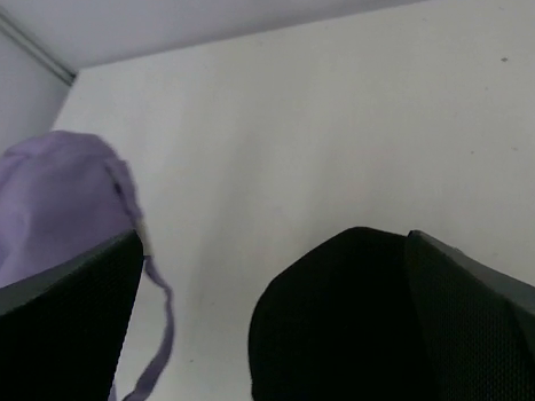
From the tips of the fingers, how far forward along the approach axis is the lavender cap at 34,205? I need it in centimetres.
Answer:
Around 4.4 cm.
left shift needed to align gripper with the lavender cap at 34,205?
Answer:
Yes.
